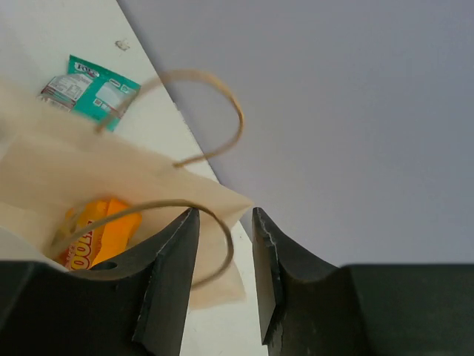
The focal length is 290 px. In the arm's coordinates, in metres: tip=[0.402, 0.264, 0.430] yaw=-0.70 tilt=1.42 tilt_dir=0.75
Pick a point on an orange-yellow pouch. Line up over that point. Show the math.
Orange-yellow pouch: at (97, 231)
Spot straight below the gripper: (54, 289)
Offset right in the image ≈ 0.006 m
Offset up in the image ≈ 0.058 m
Image right, in the arm's axes = (cos(yaw), sin(yaw)) = (cos(-0.70), sin(-0.70)) = (0.765, -0.644)
Image up, in the arm's axes = (-sin(yaw), cos(yaw)) = (0.644, 0.765)
Move = offset right × image right + offset up × image up = 0.006 × (0.765, -0.644) + 0.058 × (0.644, 0.765) = (0.042, 0.041) m
Target = tip + move = (0.402, 0.264) + (0.042, 0.041) = (0.444, 0.305) m
Length of the move = √(0.042² + 0.041²) = 0.059 m
Already lined up (within 0.02 m)? 0.059 ≥ 0.02, so no
